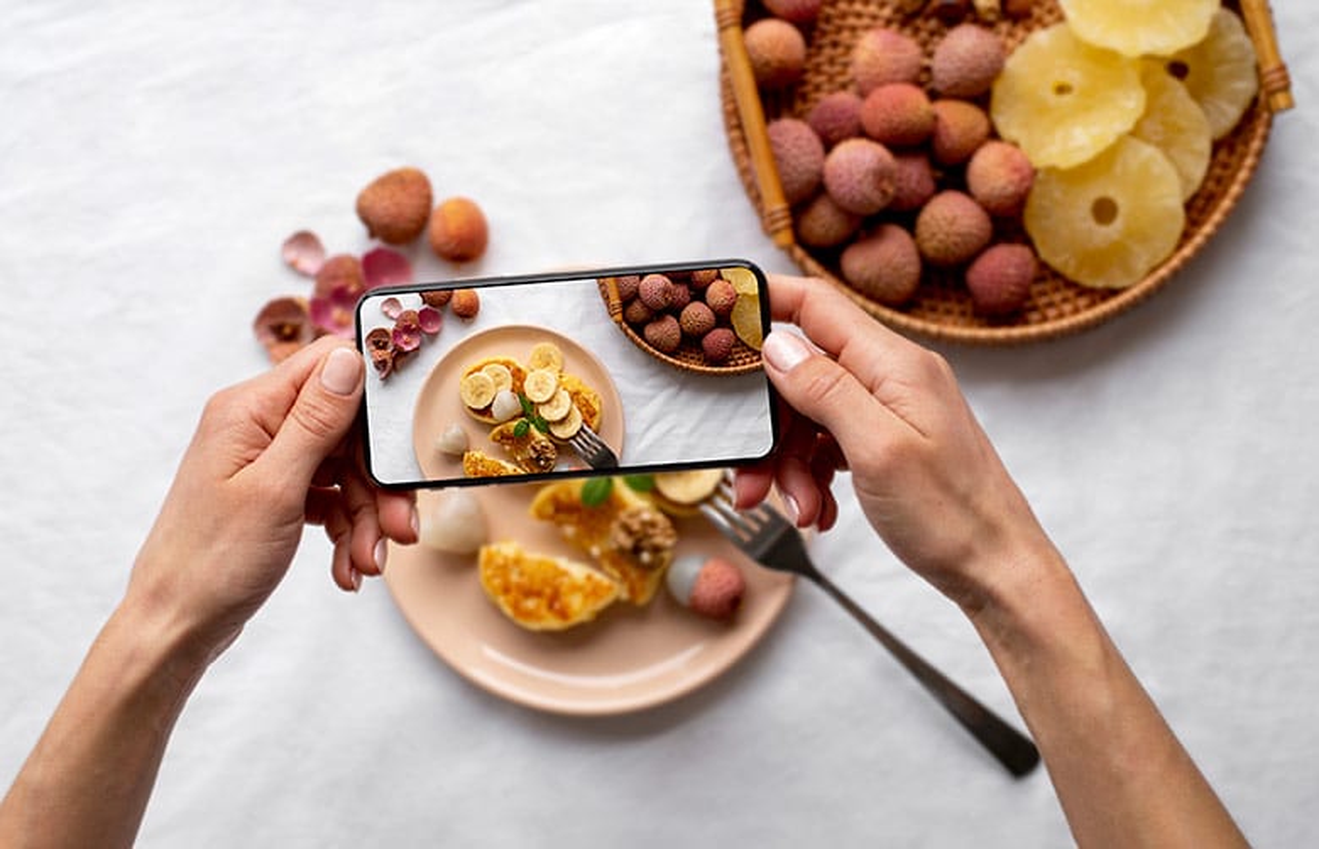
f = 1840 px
[request] What's the 3D distance the fork handle at (947,692) to the black smartphone at (567,376) (m)? Number only.
[reply] 0.288
[request] Grasp planning: width of the black smartphone at (567,376) (m)? Number only.
[reply] 0.078
[request] Quick check: width of the dried pineapple ring at (1108,215) (m)? Number only.
[reply] 0.076
